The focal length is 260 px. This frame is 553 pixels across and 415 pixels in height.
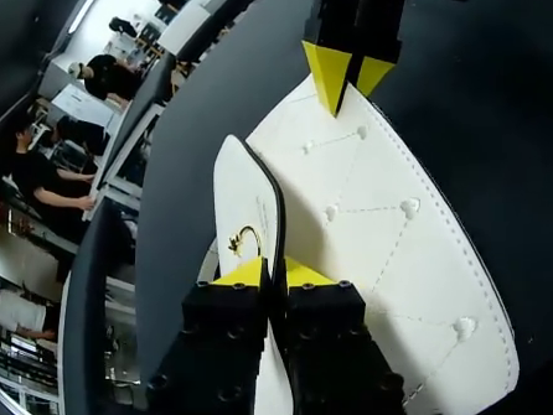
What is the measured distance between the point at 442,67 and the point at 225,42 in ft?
2.029

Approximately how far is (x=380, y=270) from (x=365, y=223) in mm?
29

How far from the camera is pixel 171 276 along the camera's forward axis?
0.311 m

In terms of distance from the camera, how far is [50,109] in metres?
3.318

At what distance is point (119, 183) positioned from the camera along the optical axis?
1.533m

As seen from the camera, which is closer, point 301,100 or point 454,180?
point 454,180

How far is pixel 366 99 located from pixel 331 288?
9.5 centimetres

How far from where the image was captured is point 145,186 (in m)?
0.548

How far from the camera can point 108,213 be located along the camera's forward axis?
98.7 centimetres

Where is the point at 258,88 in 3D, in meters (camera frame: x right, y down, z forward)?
(-0.025, -0.165, 0.339)

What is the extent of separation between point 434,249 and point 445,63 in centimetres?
16.2

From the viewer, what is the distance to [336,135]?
14.2 centimetres

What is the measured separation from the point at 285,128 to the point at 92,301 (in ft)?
3.012

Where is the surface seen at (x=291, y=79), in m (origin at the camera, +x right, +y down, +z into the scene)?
(0.019, -0.153, 0.289)

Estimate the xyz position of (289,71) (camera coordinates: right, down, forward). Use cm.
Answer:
(1.7, -17.2, 30.1)

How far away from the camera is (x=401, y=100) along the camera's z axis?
0.173m

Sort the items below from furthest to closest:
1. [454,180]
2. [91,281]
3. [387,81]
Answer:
[91,281] > [387,81] > [454,180]

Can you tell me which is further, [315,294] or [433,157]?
[433,157]

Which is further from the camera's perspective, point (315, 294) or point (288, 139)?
point (288, 139)

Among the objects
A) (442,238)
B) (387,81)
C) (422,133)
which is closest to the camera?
(442,238)

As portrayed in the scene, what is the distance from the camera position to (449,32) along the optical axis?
0.498ft

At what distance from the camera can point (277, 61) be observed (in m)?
0.337

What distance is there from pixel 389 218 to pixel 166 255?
315mm
